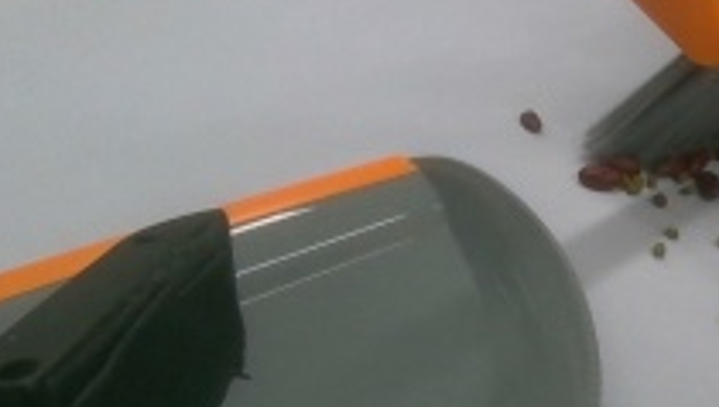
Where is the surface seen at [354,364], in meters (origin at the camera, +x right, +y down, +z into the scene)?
(-0.001, 0.043, 0.204)

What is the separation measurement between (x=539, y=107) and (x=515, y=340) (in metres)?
0.128

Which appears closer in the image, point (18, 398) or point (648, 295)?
point (18, 398)

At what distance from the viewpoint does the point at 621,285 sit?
8.96 inches

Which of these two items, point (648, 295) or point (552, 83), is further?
point (552, 83)

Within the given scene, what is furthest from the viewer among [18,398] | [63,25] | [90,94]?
[63,25]

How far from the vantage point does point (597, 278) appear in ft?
0.753

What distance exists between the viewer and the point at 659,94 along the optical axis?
0.256 m

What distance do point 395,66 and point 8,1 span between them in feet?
0.555

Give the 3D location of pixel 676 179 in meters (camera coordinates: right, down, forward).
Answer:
(0.120, -0.009, 0.267)

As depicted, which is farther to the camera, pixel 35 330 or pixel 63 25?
pixel 63 25

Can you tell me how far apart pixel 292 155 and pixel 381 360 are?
0.313ft

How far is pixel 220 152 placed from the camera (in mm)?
273

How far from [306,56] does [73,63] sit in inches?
3.53

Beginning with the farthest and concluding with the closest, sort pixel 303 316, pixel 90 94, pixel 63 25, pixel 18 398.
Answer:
pixel 63 25 > pixel 90 94 > pixel 303 316 > pixel 18 398

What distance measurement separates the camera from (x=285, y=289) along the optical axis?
0.723 feet

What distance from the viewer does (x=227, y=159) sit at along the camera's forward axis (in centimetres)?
27.0

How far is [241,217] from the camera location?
0.791ft

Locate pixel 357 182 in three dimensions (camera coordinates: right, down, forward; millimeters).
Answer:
(0, -7, 255)

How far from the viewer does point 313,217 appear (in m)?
0.242

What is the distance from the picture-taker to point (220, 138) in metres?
0.279

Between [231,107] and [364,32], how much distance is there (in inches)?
3.23
